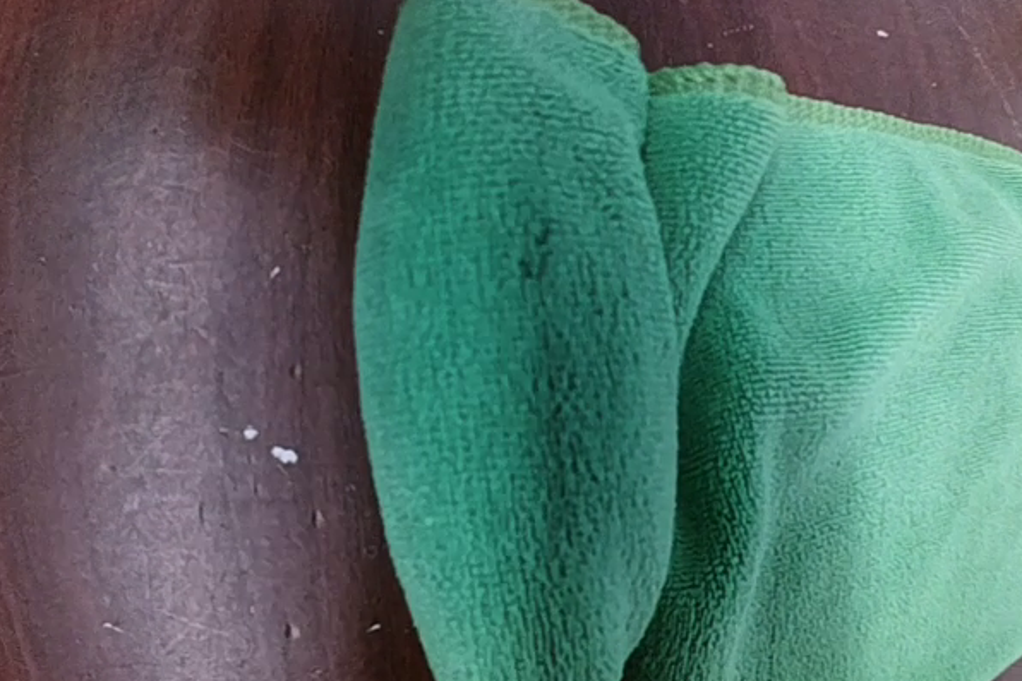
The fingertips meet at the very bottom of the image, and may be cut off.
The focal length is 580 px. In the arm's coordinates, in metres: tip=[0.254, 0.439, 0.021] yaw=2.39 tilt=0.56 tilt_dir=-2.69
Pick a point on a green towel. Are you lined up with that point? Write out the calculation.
Green towel: pixel (714, 338)
Spot straight below the gripper: (529, 655)
Error right in the image ≈ 0.030 m
Error up in the image ≈ 0.058 m
Image right, in the arm's axes = (cos(yaw), sin(yaw)) = (cos(2.39), sin(2.39)) = (-0.731, 0.683)
Image up, in the arm's axes = (-sin(yaw), cos(yaw)) = (-0.683, -0.731)
Move = error right × image right + error up × image up = 0.030 × (-0.731, 0.683) + 0.058 × (-0.683, -0.731) = (-0.062, -0.022) m
Goal = tip + move = (0.254, 0.439) + (-0.062, -0.022) = (0.192, 0.417) m
Length of the move = √((-0.062)² + (-0.022)²) = 0.066 m
Lined up (within 0.02 m)? 0.066 ≥ 0.02, so no
